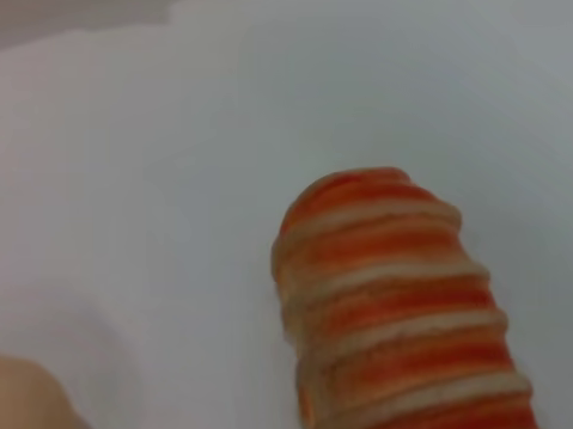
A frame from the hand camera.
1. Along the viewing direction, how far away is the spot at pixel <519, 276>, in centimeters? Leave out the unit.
25.0
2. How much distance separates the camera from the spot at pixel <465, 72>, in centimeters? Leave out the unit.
29.1
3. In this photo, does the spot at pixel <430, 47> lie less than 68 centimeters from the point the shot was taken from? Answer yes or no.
yes
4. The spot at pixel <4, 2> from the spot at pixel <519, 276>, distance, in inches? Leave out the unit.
8.4
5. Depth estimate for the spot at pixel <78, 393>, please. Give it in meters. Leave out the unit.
0.212
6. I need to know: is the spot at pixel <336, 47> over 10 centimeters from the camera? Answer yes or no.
yes
